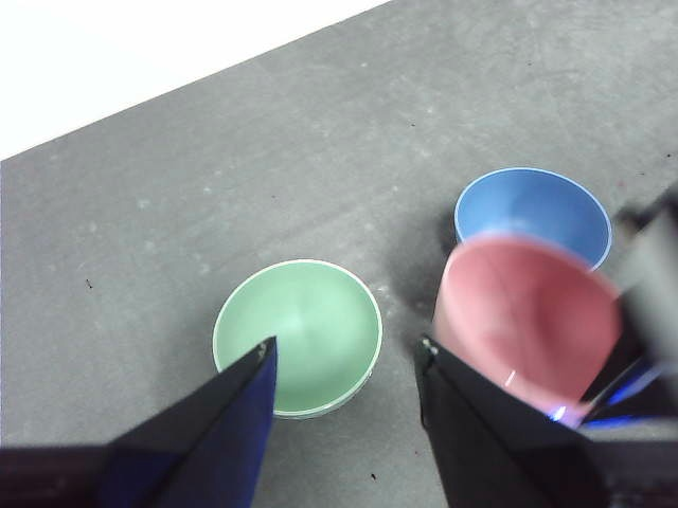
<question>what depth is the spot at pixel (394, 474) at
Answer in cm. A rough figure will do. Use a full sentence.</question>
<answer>The camera sees the spot at pixel (394, 474) at a depth of 42 centimetres.</answer>
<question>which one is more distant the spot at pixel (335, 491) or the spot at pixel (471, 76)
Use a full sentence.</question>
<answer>For the spot at pixel (335, 491) versus the spot at pixel (471, 76), the deeper object is the spot at pixel (471, 76).</answer>
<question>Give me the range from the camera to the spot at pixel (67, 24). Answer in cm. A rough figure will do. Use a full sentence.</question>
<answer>The distance between the lens and the spot at pixel (67, 24) is 62 centimetres.</answer>
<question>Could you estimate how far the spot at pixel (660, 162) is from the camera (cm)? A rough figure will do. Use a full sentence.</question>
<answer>The spot at pixel (660, 162) is at a depth of 61 centimetres.</answer>
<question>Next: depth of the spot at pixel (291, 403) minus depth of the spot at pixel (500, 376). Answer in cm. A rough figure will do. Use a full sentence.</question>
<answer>Behind the spot at pixel (500, 376), at a greater camera distance, sits the spot at pixel (291, 403), by 11 centimetres.</answer>
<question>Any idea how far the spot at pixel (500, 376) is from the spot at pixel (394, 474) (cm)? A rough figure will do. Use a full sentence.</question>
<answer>A string stretched from the spot at pixel (500, 376) to the spot at pixel (394, 474) would measure 17 centimetres.</answer>
